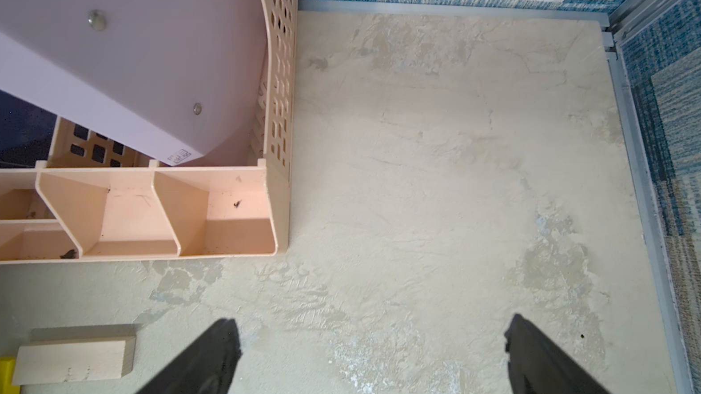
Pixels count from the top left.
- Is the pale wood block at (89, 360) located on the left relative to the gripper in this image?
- Yep
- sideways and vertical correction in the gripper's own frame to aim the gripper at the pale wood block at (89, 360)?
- Left 9.9 inches / down 6.6 inches
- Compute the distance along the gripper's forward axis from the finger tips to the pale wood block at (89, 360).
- 4.0 inches
